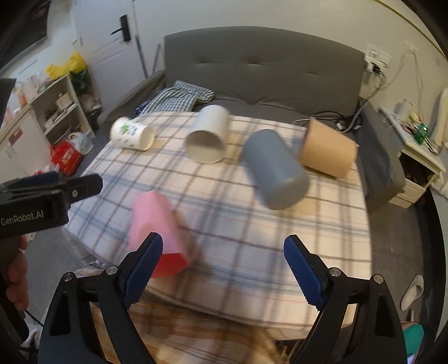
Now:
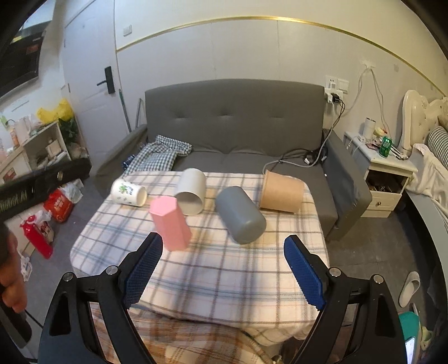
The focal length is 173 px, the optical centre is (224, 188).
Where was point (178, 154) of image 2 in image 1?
[198, 100]
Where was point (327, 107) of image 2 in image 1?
[365, 76]
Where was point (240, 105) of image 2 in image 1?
[272, 54]
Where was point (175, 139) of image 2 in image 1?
[196, 85]
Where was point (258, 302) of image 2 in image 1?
[287, 296]
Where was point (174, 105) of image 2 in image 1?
[197, 50]
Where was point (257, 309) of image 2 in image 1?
[284, 306]
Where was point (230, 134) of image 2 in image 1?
[258, 84]
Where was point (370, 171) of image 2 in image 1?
[402, 154]
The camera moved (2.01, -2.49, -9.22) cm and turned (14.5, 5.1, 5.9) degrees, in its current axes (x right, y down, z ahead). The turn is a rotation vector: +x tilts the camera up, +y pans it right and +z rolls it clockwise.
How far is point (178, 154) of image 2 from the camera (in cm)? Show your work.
Same point in image 1: (198, 100)
Lens distortion: too large to triangulate
Depth by eye ≈ 100.4 cm
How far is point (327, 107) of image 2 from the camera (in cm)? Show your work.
Same point in image 1: (365, 76)
Lens distortion: too large to triangulate
Depth by eye ≈ 86.9 cm
